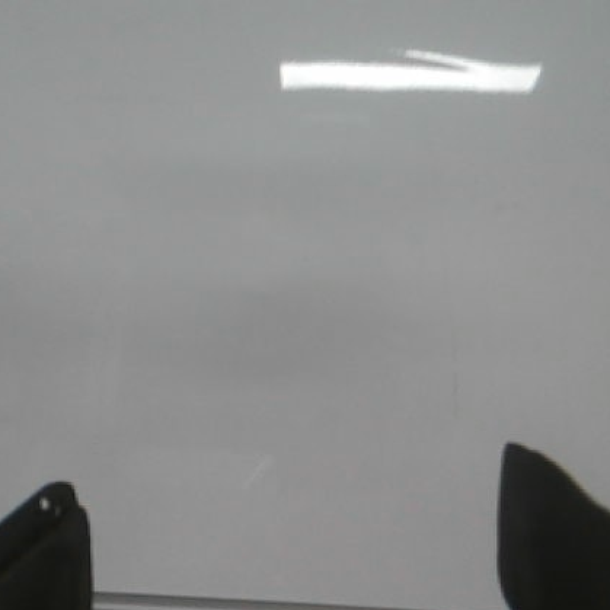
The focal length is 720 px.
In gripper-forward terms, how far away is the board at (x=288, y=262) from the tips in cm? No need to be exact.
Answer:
roughly 27 cm
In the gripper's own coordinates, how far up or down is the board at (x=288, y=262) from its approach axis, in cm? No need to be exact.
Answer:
3 cm down
